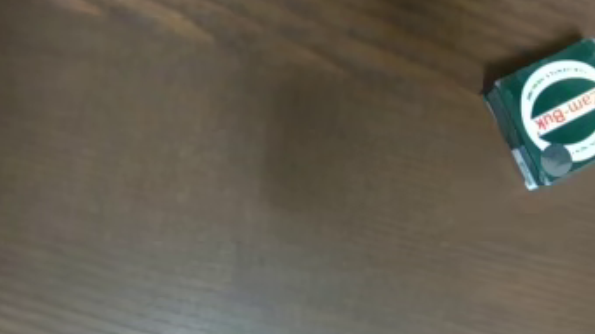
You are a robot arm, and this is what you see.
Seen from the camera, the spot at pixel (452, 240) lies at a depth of 309 mm.
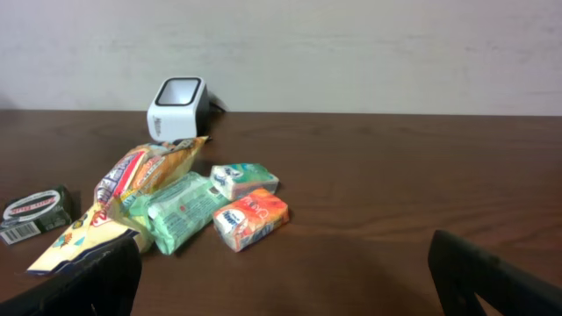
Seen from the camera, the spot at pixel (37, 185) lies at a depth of 414 mm.
